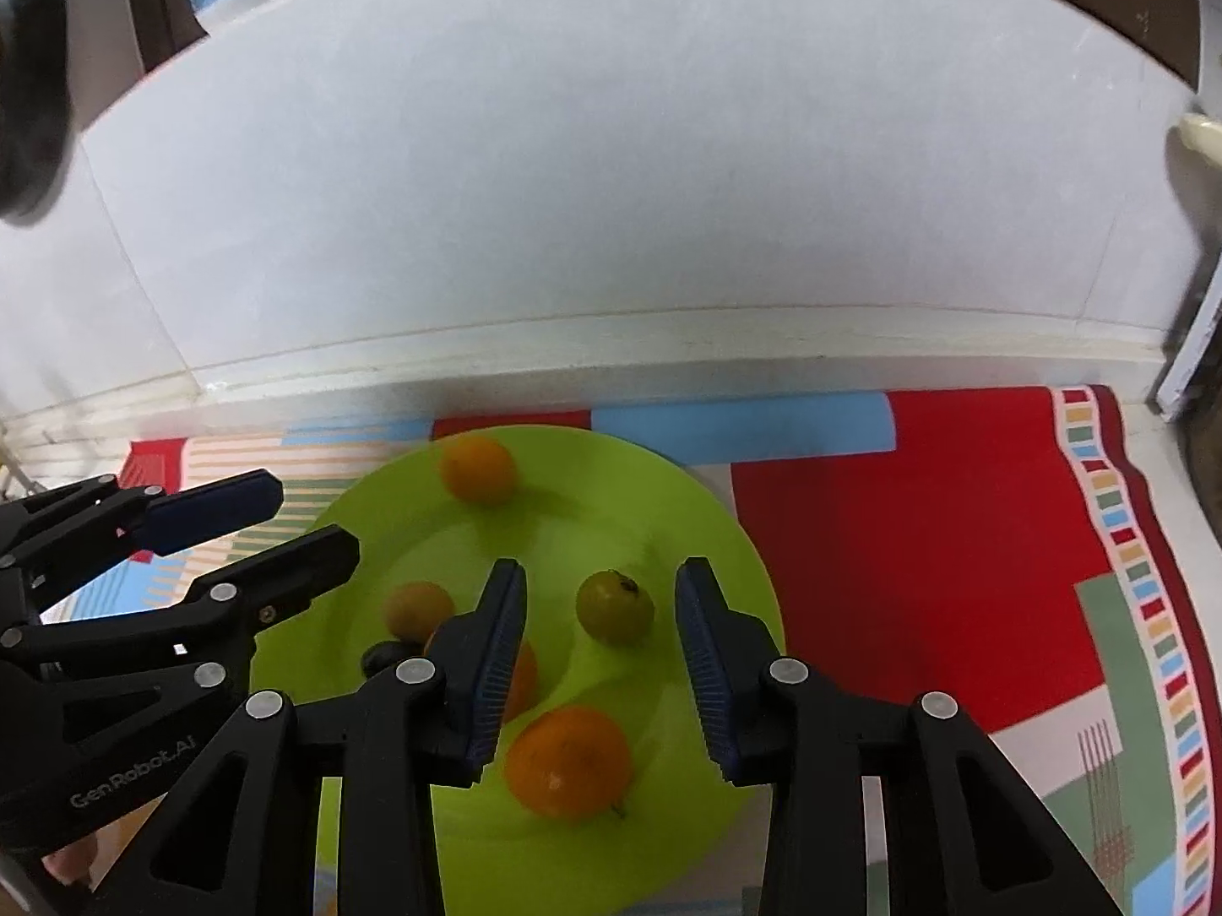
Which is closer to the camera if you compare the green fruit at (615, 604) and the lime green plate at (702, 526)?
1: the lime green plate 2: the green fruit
2
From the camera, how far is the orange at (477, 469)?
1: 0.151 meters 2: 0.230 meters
2
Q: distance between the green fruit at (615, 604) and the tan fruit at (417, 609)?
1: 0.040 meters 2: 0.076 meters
2
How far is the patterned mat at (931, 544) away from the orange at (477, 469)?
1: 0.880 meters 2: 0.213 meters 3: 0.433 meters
2
